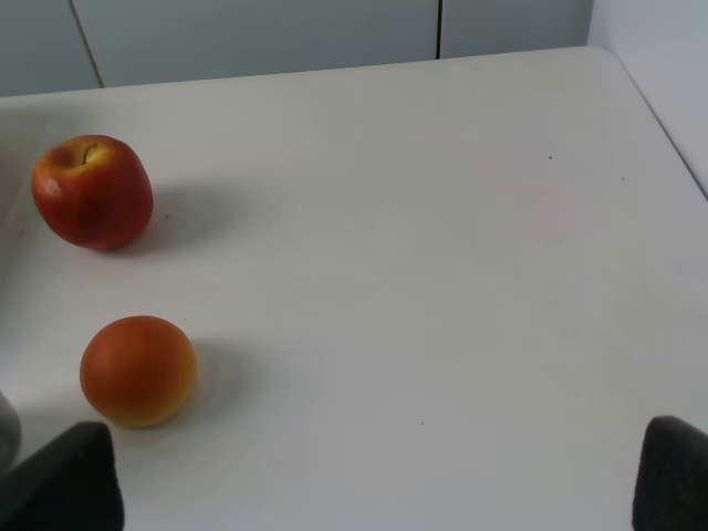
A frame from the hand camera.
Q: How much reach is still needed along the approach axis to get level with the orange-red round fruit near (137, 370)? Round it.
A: 24cm.
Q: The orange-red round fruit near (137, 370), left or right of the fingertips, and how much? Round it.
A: Left 12cm.
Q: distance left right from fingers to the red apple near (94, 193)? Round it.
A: Left 18cm.
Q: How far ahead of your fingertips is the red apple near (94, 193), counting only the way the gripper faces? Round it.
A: 37cm.
